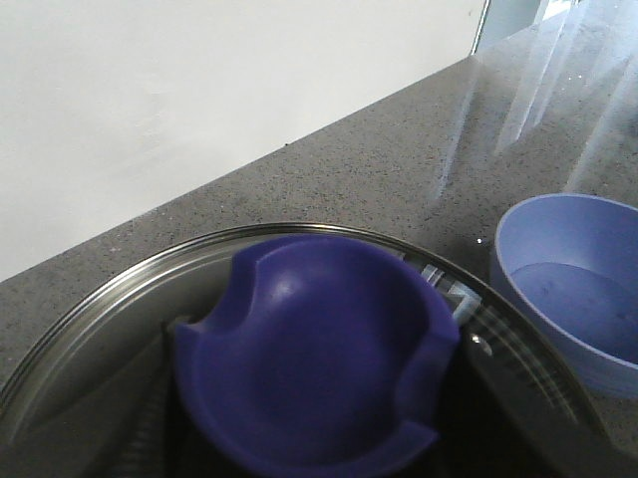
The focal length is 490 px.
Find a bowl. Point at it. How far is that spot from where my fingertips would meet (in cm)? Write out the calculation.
Where the fingertips would meet: pixel (317, 358), depth ≈ 11.6 cm
Bowl: pixel (311, 372), depth ≈ 10.5 cm
Ahead = object depth − fingertip depth = 10.5 − 11.6 = -1.1 cm
Right of the fingertips ≈ -0.1 cm
Down from the fingertips ≈ 0.0 cm
Straight-line distance = √(ahead² + right² + down²) = √((-1.1)² + (-0.1)² + 0.0²) = 1.1 cm
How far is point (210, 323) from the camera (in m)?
0.11
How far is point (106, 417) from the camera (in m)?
0.08
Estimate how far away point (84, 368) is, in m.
0.15
